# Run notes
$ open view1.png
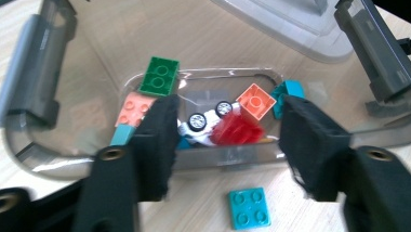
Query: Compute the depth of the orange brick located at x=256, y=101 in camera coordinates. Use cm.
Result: ~25.1 centimeters
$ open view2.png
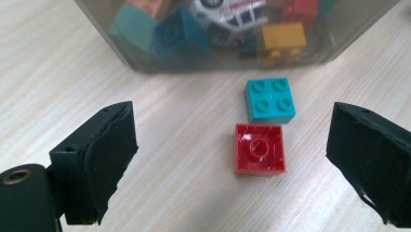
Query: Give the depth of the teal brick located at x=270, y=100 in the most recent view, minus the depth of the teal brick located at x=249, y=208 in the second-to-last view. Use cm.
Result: -3.1 centimeters
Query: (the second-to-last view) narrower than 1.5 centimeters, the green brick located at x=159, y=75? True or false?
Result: false
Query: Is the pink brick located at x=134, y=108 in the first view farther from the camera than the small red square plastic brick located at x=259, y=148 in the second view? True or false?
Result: true
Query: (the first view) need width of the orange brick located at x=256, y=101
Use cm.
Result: ~3.3 centimeters
